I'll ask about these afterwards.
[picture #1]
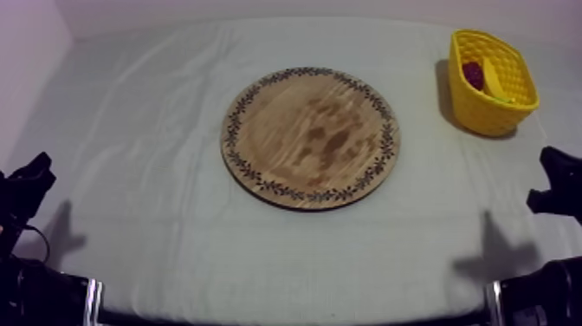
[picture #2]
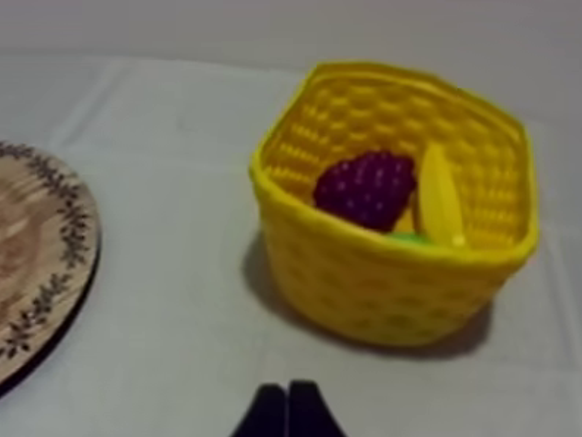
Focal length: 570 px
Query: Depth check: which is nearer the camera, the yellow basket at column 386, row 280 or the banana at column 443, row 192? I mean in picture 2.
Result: The yellow basket
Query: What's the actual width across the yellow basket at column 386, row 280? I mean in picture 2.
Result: 6.9 inches
